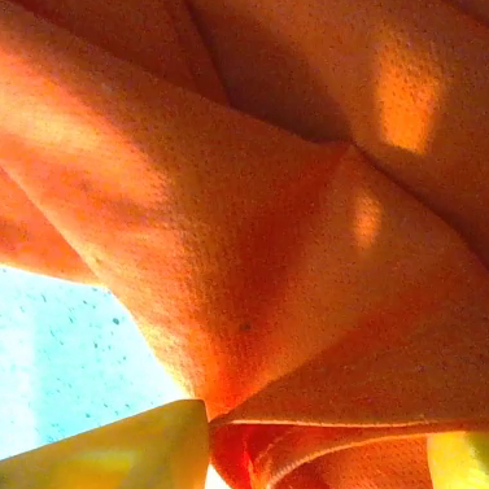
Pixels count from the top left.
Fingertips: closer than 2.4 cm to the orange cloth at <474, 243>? no
